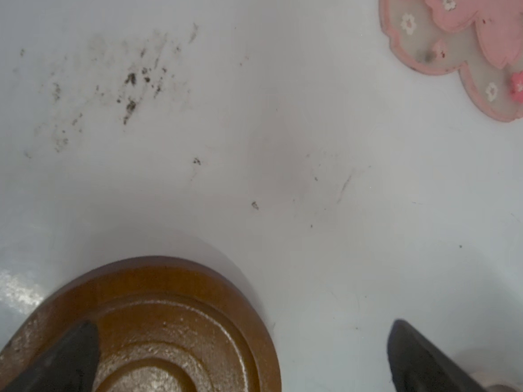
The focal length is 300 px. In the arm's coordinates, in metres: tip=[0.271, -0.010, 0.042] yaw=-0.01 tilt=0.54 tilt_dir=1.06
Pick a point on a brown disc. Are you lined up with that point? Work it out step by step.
Brown disc: at (172, 326)
Going straight down, the gripper lands at: (223, 307)
Error right in the picture ≈ -0.020 m
Error up in the picture ≈ -0.004 m
Picture right, in the arm's axes = (cos(yaw), sin(yaw)) = (cos(-0.01), sin(-0.01)) = (1.000, -0.010)
Picture up, in the arm's axes = (-sin(yaw), cos(yaw)) = (0.010, 1.000)
Move = error right × picture right + error up × picture up = -0.020 × (1.000, -0.010) + (-0.004) × (0.010, 1.000) = (-0.020, -0.004) m
Target = tip + move = (0.271, -0.010) + (-0.020, -0.004) = (0.251, -0.014) m
Distance to move = √((-0.020)² + (-0.004)²) = 0.02040 m
Lined up (within 0.02 m)? 0.02040 ≥ 0.02, so no
